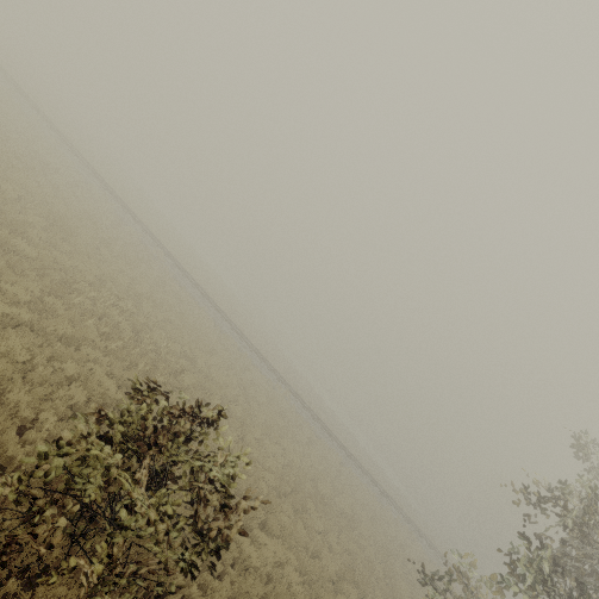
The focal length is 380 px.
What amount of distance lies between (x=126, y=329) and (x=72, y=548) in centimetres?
786

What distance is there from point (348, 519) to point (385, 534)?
7616 mm

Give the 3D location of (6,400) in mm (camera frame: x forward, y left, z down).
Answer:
(6726, 5026, 1745)

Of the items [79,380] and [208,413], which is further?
[79,380]

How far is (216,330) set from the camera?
2688 cm

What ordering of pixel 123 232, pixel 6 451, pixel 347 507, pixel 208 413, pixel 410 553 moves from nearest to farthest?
pixel 208 413, pixel 6 451, pixel 347 507, pixel 123 232, pixel 410 553

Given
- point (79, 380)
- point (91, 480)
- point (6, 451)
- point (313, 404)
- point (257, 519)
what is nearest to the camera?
point (91, 480)

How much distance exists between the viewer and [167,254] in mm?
29570

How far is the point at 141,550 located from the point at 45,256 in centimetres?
922

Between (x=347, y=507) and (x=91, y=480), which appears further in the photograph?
(x=347, y=507)

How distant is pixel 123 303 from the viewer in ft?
49.3

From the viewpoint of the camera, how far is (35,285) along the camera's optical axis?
33.4ft

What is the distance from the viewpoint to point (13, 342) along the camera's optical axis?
811 centimetres

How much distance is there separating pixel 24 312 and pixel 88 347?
80.5 inches

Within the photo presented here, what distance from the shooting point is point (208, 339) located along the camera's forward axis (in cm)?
2293

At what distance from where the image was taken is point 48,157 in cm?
2284

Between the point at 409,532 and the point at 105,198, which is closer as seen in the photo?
the point at 105,198

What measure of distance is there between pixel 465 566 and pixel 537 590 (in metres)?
3.23

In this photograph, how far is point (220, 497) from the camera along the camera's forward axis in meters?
5.13

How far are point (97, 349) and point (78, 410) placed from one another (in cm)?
252

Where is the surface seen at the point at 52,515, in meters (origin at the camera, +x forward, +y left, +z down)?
(4.66, 2.95, 2.59)

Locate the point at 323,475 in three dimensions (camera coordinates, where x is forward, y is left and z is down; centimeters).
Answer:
(2085, -132, 974)
